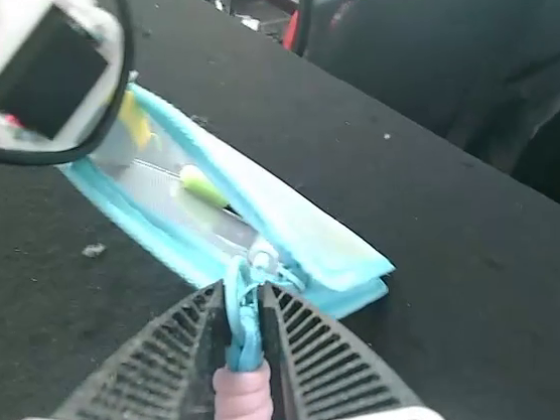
The spot at pixel x=51, y=204 or the spot at pixel x=220, y=119: which one is nearer the camera?

the spot at pixel x=51, y=204

What distance is the spot at pixel x=28, y=280 from the camera at in cm?

approx. 26.8 cm

How far off is the spot at pixel x=21, y=382 from whoever took this picture in cm?

approx. 22.7 cm

How far back from the lens is the spot at pixel x=449, y=60 in cm?

approx. 69.9 cm

Tell me the distance from the viewpoint to the spot at pixel x=189, y=47. In cm, please.

approx. 49.7 cm

What is the distance between the camera and the spot at pixel x=331, y=380 in cm?

approx. 9.2 cm

